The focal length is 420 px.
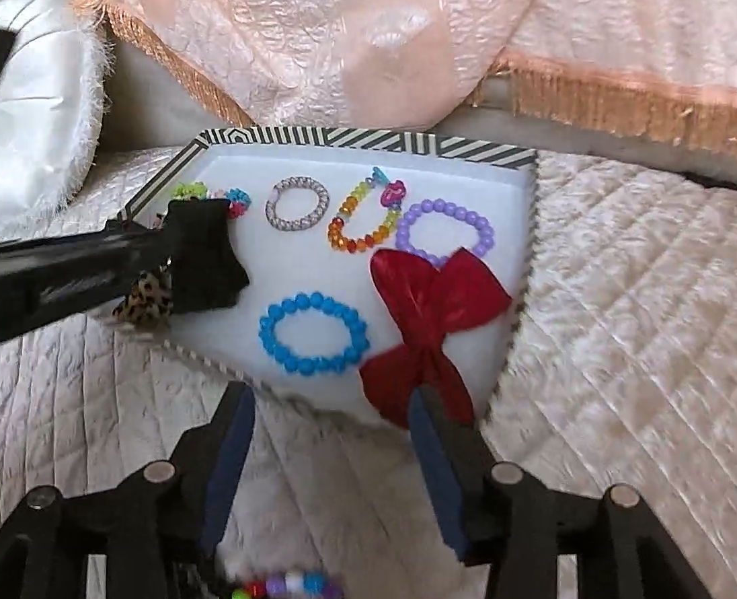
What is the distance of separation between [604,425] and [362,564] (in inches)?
5.50

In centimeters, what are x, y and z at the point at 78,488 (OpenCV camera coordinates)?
(-18.1, 12.4, 19.4)

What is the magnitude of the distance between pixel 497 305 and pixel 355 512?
13.5 cm

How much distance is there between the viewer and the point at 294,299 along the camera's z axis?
0.268 meters

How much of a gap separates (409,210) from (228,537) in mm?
242

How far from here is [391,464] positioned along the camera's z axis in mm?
195

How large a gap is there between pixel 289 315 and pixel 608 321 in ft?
0.662

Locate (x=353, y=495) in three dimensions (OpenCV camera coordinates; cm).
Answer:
(-0.6, 9.6, 18.7)

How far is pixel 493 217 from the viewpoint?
286mm

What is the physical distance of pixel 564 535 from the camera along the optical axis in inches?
2.65

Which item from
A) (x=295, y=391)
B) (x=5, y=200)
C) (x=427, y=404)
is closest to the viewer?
(x=427, y=404)

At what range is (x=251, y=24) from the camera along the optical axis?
340mm

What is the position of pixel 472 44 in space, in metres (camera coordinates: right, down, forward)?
(0.084, -0.193, 0.266)

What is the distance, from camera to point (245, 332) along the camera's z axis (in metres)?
0.258

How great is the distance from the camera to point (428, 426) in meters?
0.100

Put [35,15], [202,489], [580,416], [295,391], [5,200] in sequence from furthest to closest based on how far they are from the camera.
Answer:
[5,200], [35,15], [295,391], [580,416], [202,489]

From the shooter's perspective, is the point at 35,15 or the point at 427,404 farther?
the point at 35,15

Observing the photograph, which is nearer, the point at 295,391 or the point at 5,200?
the point at 295,391

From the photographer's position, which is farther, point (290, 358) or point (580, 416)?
point (290, 358)

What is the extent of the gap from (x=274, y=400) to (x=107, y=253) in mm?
126

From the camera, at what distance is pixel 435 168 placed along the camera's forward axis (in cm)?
32.3

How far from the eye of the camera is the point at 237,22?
33.4 centimetres

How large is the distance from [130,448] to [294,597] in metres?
0.137
